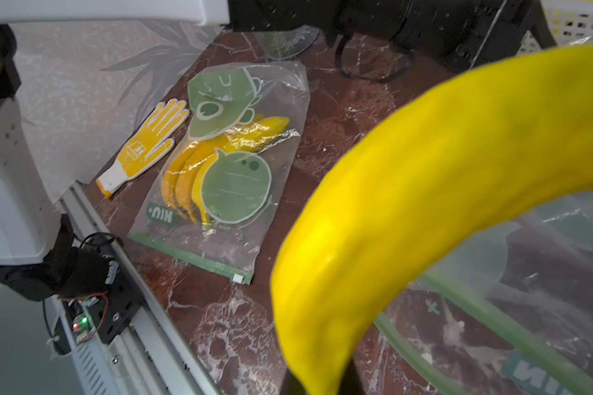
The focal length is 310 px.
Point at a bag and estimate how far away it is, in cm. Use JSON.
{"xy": [205, 215], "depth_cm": 45.3}
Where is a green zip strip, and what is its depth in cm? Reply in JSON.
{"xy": [214, 266], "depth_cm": 41.7}
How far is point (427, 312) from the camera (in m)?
0.291
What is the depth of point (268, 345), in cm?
33.8
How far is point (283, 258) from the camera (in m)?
0.077
